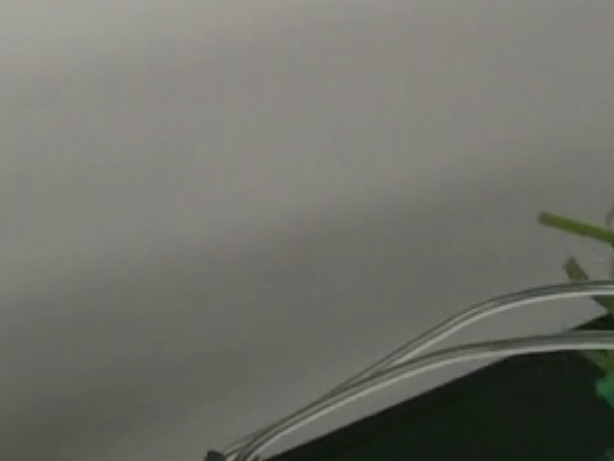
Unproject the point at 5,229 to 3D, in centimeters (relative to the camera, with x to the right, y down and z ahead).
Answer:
(-15.6, -0.1, 47.2)

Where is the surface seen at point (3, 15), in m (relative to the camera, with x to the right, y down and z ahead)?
(-0.140, -0.099, 0.417)

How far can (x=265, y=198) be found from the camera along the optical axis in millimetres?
564

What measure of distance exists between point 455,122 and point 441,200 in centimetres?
5.9

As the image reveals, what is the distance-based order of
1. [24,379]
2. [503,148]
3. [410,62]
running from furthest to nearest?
1. [503,148]
2. [410,62]
3. [24,379]

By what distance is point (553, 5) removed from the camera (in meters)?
0.629

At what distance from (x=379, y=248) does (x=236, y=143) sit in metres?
0.158

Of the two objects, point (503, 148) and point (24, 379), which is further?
point (503, 148)

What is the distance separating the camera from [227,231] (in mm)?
559

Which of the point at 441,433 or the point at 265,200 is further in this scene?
the point at 441,433

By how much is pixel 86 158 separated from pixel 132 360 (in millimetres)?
145

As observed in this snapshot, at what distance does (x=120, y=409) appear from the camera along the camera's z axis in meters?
0.580

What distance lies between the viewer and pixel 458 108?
24.58 inches

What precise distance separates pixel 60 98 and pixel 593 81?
41.1 centimetres

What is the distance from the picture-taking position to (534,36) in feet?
2.080

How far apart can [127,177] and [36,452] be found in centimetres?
18.6

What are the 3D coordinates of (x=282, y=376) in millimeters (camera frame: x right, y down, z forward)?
(-19, 101, 654)

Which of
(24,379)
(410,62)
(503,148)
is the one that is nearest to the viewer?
(24,379)

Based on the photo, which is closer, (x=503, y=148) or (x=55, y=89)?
(x=55, y=89)

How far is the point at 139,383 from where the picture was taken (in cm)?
57.9

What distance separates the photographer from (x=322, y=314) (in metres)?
0.645

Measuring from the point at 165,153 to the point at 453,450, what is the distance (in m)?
0.326

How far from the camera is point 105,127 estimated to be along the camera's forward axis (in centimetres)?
47.7
